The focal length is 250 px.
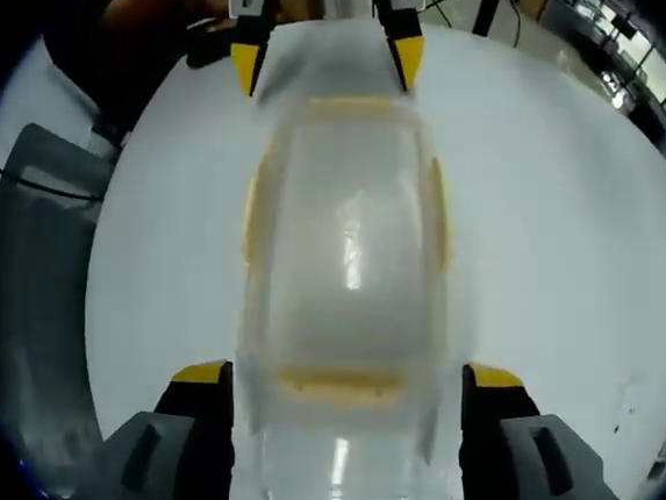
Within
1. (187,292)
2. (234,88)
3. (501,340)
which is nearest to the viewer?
(501,340)

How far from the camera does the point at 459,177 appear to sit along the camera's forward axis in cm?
14.3

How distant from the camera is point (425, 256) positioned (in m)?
0.133

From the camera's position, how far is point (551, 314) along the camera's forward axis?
4.46 inches

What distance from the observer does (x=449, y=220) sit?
0.449ft

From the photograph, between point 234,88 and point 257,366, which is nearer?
point 257,366

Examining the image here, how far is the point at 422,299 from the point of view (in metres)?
0.127

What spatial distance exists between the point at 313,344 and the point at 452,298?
0.082 metres

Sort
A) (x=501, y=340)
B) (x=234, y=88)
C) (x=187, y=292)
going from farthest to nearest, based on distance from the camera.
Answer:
(x=234, y=88), (x=187, y=292), (x=501, y=340)

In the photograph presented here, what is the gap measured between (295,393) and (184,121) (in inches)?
10.03

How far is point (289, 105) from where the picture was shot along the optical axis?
0.173 metres

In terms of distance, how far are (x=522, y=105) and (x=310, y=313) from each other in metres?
0.269

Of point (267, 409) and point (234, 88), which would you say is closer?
point (267, 409)

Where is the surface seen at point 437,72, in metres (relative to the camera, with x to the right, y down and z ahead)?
(0.095, -0.169, 0.172)

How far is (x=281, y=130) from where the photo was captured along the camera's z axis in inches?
6.56

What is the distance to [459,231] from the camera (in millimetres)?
134

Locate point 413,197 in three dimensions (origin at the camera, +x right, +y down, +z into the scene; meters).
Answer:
(0.049, -0.033, 0.143)

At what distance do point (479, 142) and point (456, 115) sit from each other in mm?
30

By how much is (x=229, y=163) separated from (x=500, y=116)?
8.94 inches

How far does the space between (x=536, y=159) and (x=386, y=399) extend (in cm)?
21.2

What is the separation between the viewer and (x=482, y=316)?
121 mm

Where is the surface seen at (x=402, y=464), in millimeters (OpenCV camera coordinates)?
(41, 131, 103)

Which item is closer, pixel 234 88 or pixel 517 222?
pixel 517 222
